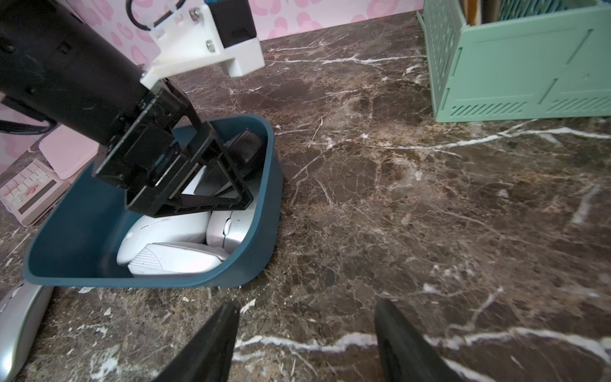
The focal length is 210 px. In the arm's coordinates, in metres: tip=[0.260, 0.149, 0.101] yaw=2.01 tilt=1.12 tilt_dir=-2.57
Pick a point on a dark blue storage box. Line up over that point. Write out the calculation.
Dark blue storage box: at (71, 255)
Spot straight below the gripper: (334, 334)
Error right in the image ≈ -0.273 m
Error up in the image ≈ 0.066 m
Image right, in the arm's axes = (cos(yaw), sin(yaw)) = (cos(2.01), sin(2.01)) = (-0.425, 0.905)
Image up, in the arm's axes = (-sin(yaw), cos(yaw)) = (-0.905, -0.425)
Move = error right · image right + error up · image up = -0.273 · (-0.425, 0.905) + 0.066 · (-0.905, -0.425) = (0.056, -0.275) m
Target = tip + move = (0.260, 0.149) + (0.056, -0.275) = (0.316, -0.126) m
Distance to move = √(0.056² + (-0.275)²) = 0.281 m
Lined up already (within 0.02 m)? 0.281 ≥ 0.02, so no
